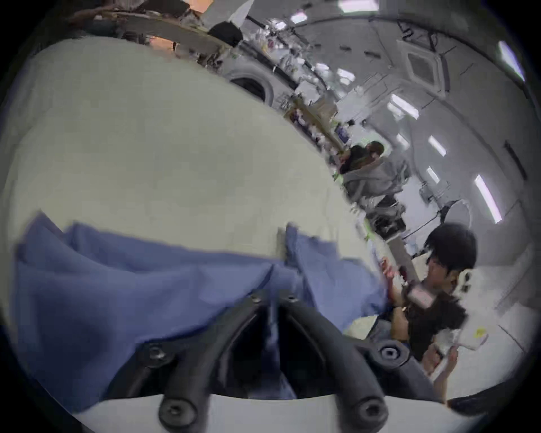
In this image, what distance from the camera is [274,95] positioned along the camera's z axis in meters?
1.04

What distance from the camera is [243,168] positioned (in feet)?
0.93

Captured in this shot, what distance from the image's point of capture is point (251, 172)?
29.5 cm

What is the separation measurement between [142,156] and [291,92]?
1.36 m

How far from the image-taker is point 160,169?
0.15 meters

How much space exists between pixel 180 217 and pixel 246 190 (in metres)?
0.13

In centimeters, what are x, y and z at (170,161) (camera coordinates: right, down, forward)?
(-12.5, -7.0, 16.6)

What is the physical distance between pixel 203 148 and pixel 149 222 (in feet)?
0.53

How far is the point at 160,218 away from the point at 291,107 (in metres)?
1.44

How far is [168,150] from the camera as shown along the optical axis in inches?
6.75

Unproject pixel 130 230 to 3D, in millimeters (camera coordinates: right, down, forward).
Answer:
(-106, 10, 91)

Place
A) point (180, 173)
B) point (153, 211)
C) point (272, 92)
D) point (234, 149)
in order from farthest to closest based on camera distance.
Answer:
point (272, 92)
point (234, 149)
point (180, 173)
point (153, 211)

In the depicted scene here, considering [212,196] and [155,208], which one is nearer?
[155,208]

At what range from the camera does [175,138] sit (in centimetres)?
18.9

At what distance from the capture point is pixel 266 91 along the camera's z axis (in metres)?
1.01

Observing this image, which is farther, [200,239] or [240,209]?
[240,209]

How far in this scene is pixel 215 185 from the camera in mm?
208

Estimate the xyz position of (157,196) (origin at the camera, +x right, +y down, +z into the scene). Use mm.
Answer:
(-114, -21, 135)

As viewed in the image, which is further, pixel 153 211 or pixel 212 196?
pixel 212 196

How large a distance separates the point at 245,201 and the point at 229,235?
73 millimetres

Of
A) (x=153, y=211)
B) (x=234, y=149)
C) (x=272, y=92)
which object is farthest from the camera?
(x=272, y=92)

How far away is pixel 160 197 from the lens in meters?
0.14
